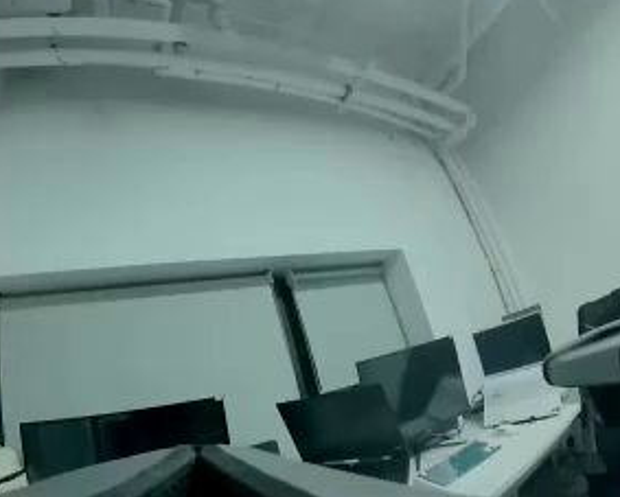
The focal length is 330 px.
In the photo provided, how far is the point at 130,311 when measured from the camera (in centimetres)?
122.4

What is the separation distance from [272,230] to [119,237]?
742mm

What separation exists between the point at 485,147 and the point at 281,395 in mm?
2772

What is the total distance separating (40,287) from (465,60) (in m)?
3.400

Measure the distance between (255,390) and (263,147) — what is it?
135.3 centimetres

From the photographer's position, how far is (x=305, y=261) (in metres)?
1.792

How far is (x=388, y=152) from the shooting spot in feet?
8.904

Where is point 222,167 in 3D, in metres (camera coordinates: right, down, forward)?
(-0.440, -0.436, 1.703)

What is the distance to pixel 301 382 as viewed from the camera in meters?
1.563

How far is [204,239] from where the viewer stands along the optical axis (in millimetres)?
1424

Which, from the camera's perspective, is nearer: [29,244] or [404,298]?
[29,244]

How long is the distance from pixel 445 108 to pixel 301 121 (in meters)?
1.470

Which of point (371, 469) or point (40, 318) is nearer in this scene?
point (371, 469)

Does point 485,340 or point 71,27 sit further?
point 485,340

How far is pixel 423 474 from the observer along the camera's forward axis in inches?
40.67

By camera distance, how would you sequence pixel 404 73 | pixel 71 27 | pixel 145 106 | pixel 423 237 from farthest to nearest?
pixel 404 73
pixel 423 237
pixel 145 106
pixel 71 27

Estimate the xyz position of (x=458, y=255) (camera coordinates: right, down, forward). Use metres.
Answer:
(1.100, 0.034, 2.541)

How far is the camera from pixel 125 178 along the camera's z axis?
1362mm

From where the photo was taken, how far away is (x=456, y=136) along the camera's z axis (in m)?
3.030

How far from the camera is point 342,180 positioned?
2.175m

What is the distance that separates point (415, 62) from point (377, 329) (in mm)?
2509

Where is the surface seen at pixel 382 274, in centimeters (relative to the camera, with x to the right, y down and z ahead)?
(46.9, 16.5, 224.5)

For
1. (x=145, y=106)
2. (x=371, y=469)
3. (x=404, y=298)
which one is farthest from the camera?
(x=404, y=298)
